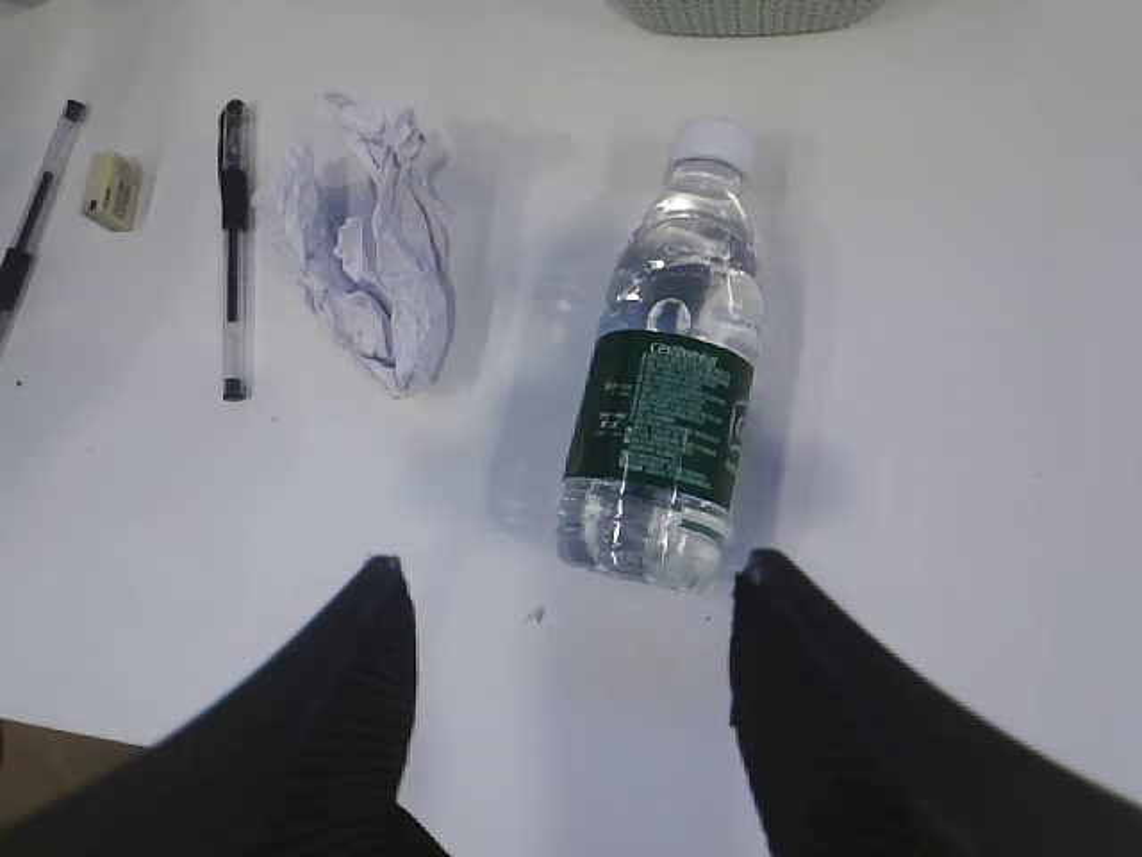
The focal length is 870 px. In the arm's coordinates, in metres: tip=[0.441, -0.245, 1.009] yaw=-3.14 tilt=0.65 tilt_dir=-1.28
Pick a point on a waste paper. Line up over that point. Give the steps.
Waste paper: at (379, 243)
Where the gripper would land: (668, 568)
Offset right in the image ~ -0.111 m
Offset up in the image ~ 0.126 m
Image right, in the arm's axes = (cos(yaw), sin(yaw)) = (cos(-3.14), sin(-3.14)) = (-1.000, -0.002)
Image up, in the arm's axes = (-sin(yaw), cos(yaw)) = (0.002, -1.000)
Move = offset right * image right + offset up * image up = -0.111 * (-1.000, -0.002) + 0.126 * (0.002, -1.000) = (0.111, -0.126) m
New position = tip + move = (0.441, -0.245) + (0.111, -0.126) = (0.552, -0.371) m
Length of the move = sqrt(0.111**2 + (-0.126)**2) = 0.168 m
Already lined up (within 0.02 m)? 0.168 >= 0.02, so no
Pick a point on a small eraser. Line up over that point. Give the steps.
Small eraser: at (113, 188)
Where the gripper would land: (668, 568)
Offset right in the image ~ -0.260 m
Offset up in the image ~ 0.178 m
Image right, in the arm's axes = (cos(yaw), sin(yaw)) = (cos(-3.14), sin(-3.14)) = (-1.000, -0.002)
Image up, in the arm's axes = (-sin(yaw), cos(yaw)) = (0.002, -1.000)
Move = offset right * image right + offset up * image up = -0.260 * (-1.000, -0.002) + 0.178 * (0.002, -1.000) = (0.260, -0.177) m
New position = tip + move = (0.441, -0.245) + (0.260, -0.177) = (0.701, -0.422) m
Length of the move = sqrt(0.260**2 + (-0.177)**2) = 0.315 m
Already lined up (within 0.02 m)? 0.315 >= 0.02, so no
